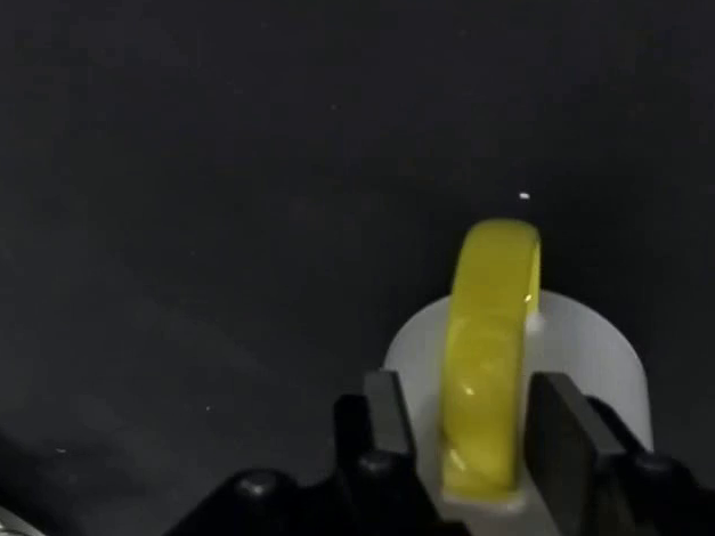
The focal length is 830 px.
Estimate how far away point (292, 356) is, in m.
0.283
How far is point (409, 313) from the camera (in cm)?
26.0
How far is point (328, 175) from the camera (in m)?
0.238
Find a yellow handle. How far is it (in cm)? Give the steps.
Location: (474, 332)
Endpoints: (443, 354), (523, 363)
Apparent size = sqrt((523 - 443)**2 + (363 - 354)**2) = 81 px
Real size ~ 1.6 cm
Distance = focal length * real size / apparent size = 830 * 1.6 / 81 = 16.4 cm
